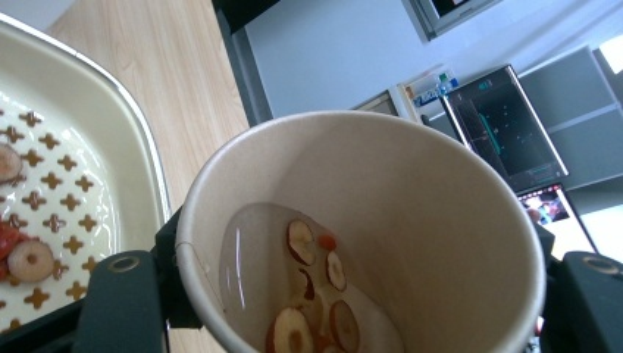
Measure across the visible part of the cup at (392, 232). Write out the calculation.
Real size ≈ 7.8 cm
Endpoints: (177, 232), (535, 232)
Apparent size = 535 − 177 = 358 px
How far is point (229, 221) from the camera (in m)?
0.089
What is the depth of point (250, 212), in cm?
9.7
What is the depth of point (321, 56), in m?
1.584
